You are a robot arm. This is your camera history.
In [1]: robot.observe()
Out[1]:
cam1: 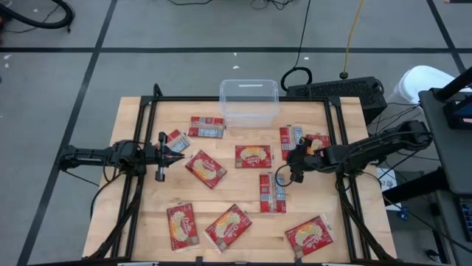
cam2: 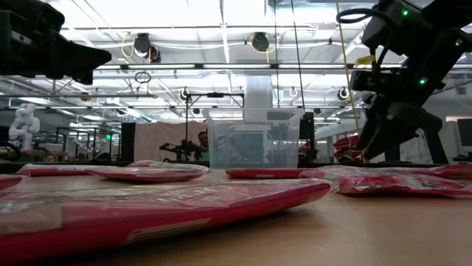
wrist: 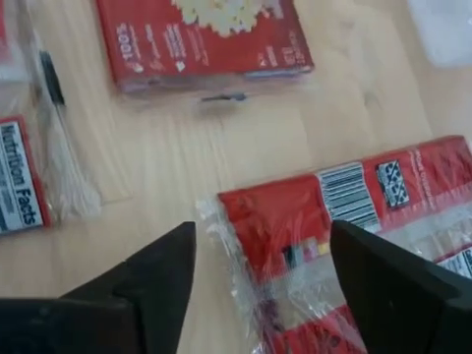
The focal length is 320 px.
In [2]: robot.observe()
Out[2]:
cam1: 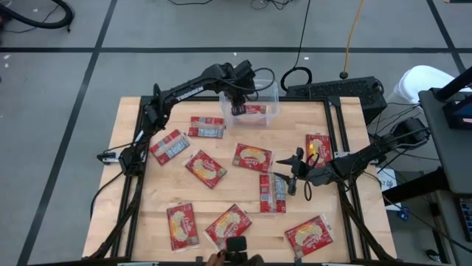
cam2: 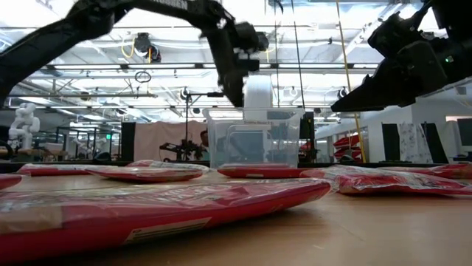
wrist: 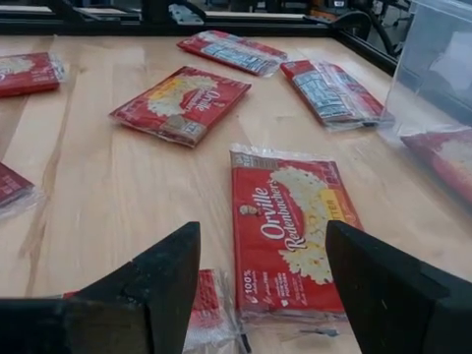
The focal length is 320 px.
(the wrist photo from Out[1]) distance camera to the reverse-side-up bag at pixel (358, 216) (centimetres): 15.2
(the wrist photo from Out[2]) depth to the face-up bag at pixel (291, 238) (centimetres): 22.8
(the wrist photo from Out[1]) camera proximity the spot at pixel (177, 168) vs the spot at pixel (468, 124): spot at pixel (177, 168)
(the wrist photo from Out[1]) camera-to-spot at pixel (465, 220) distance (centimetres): 17.7
